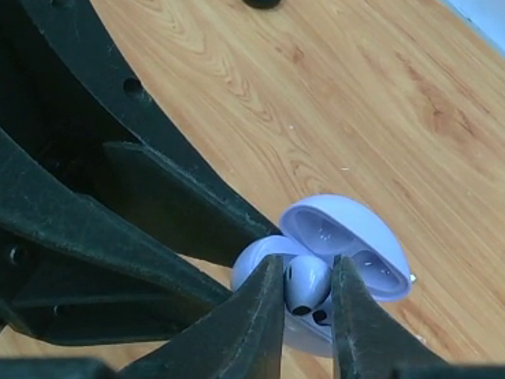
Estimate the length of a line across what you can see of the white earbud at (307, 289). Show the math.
True size: about 1.6 cm
Opposite edges: (307, 255), (307, 312)
Size in pixels = 312 - 255 = 57 px
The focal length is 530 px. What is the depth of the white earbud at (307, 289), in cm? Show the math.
Depth = focal length * true size / size in pixels = 530 * 1.6 / 57 = 14.9 cm
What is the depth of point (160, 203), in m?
0.174
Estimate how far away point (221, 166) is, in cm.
45.6
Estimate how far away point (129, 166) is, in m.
0.164
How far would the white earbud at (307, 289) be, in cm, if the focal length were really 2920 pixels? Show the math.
Depth = focal length * true size / size in pixels = 2920 * 1.6 / 57 = 82.0 cm
